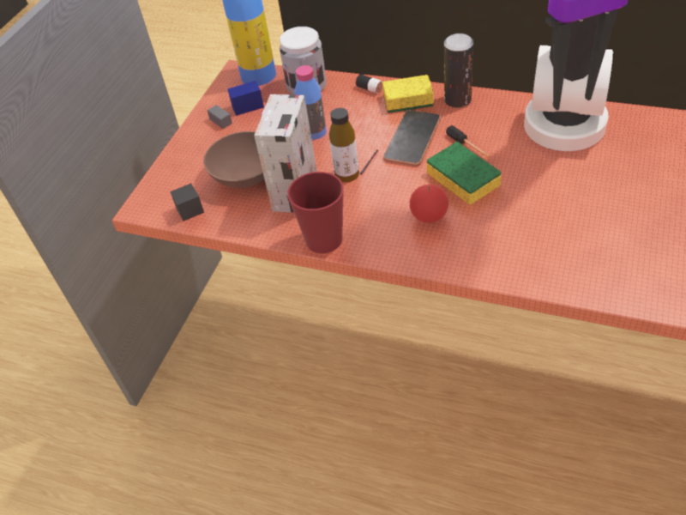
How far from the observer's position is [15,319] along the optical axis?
214.6cm

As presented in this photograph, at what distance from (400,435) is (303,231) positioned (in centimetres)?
77.5

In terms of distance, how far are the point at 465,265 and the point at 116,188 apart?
862 millimetres

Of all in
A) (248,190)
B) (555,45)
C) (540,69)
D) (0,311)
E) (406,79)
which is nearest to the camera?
(555,45)

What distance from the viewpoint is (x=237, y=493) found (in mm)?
1725

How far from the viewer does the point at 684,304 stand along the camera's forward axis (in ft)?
3.565

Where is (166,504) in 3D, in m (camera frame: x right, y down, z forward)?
(-0.406, 0.568, 1.724)

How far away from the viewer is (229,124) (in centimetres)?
147.7

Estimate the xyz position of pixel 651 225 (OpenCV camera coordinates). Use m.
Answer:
(0.492, -0.051, 1.194)

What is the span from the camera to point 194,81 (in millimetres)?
2857

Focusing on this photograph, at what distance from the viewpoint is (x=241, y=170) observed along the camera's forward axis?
54.28 inches

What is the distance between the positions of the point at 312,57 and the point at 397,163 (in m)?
0.285

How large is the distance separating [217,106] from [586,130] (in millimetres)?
700

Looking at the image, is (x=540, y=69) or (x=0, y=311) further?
(x=0, y=311)

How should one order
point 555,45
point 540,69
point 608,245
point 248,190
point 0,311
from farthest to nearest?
point 0,311
point 248,190
point 540,69
point 608,245
point 555,45

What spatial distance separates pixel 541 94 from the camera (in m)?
1.272

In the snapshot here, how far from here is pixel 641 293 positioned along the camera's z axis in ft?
3.630

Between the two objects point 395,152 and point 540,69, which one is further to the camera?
point 395,152

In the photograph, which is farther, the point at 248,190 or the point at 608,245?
the point at 248,190

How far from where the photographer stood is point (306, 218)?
3.786 feet

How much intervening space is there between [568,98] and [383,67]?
2.363 feet

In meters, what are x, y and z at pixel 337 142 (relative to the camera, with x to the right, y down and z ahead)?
(-0.009, -0.195, 1.267)

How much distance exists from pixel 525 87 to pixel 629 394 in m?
0.777
